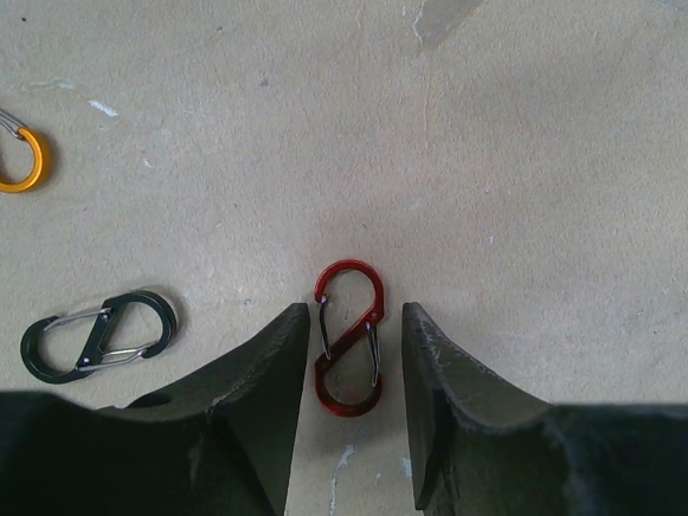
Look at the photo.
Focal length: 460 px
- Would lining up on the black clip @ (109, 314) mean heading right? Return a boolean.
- false
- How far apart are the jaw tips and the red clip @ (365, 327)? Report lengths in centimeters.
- Something like 0.7 cm.
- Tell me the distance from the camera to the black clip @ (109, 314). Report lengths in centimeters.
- Its depth is about 14.4 cm.
